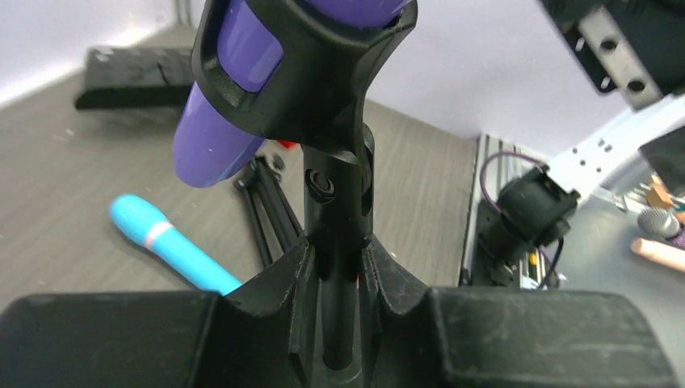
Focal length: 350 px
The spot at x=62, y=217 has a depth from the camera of 41 cm.
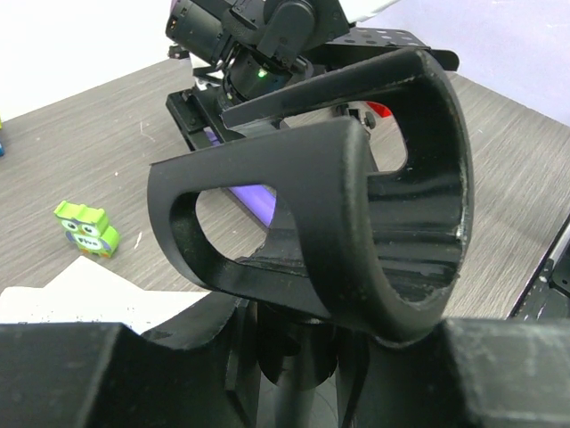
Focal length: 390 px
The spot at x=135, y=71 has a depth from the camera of 70 cm.
